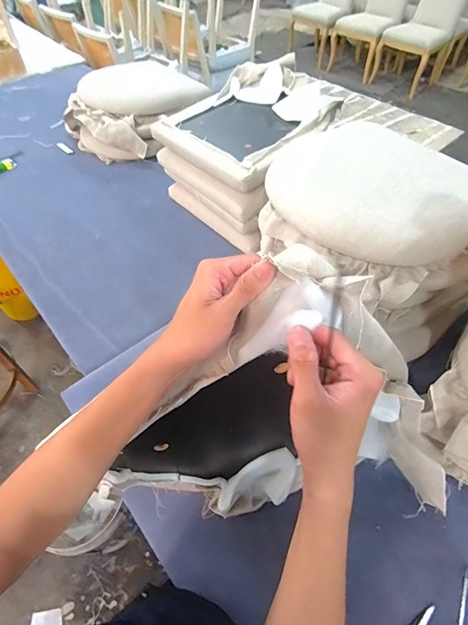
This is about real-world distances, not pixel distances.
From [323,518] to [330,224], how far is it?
1.677 feet

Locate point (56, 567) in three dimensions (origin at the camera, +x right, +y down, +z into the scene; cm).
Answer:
(-61.3, 87.8, 122.8)

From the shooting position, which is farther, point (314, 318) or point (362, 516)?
point (362, 516)

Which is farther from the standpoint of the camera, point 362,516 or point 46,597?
point 46,597

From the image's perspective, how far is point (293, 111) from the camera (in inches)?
42.58

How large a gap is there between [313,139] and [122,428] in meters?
0.92

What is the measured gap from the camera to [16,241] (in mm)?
1154

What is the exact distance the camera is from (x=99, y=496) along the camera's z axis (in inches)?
48.54

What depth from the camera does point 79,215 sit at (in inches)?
49.08

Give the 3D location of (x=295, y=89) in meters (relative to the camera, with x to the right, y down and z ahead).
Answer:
(0.195, -0.705, 1.127)

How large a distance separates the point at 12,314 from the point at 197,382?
186.8 cm

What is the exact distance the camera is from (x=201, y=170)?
106.0 centimetres

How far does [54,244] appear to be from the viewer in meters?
1.15

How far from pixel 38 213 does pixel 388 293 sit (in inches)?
47.44

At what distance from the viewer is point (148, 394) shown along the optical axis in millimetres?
329

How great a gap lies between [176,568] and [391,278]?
65.8cm

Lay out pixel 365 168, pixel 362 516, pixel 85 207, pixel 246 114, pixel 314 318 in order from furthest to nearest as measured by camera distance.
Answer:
pixel 85 207
pixel 246 114
pixel 365 168
pixel 362 516
pixel 314 318

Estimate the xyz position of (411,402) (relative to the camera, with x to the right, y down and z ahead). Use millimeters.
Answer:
(264, 133, 530)

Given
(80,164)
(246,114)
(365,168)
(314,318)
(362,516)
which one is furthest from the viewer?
(80,164)

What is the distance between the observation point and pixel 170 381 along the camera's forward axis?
1.072ft

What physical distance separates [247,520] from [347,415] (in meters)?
0.49

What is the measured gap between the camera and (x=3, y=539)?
0.31 m

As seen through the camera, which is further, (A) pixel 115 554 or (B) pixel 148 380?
(A) pixel 115 554
